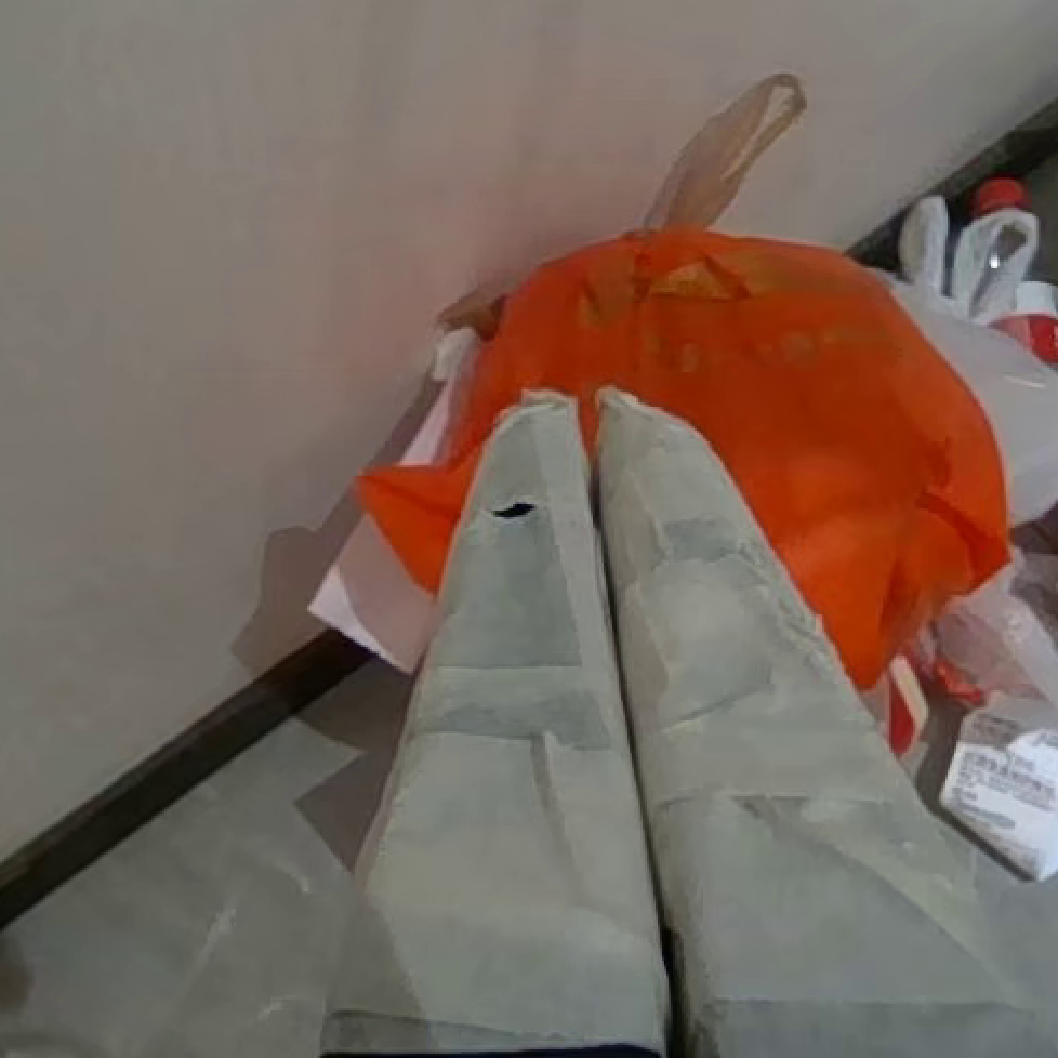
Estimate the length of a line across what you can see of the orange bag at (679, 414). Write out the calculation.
True span ≈ 20.0 cm
Opposite edges: (550, 264), (888, 658)
Span in the image = sqrt((888 - 550)^2 + (658 - 264)^2) = 519 px
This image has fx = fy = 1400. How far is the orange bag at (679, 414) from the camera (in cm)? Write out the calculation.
Depth = focal length * true span / span in the image = 1400 * 20.0 / 519 = 53.9 cm
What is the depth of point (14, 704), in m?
0.60
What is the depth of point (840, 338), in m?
0.53
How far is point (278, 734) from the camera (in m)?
0.78
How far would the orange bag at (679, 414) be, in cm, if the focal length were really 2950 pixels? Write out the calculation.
Depth = focal length * true span / span in the image = 2950 * 20.0 / 519 = 113.7 cm
